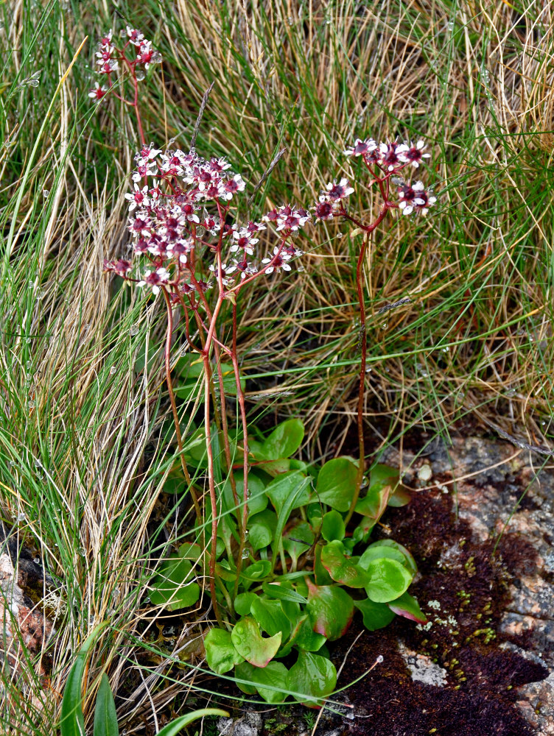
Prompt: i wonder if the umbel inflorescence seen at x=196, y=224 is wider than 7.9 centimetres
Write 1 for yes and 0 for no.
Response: 0

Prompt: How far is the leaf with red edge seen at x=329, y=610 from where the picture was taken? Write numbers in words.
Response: Thirty centimetres

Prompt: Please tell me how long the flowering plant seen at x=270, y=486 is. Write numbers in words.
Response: Twenty-two centimetres

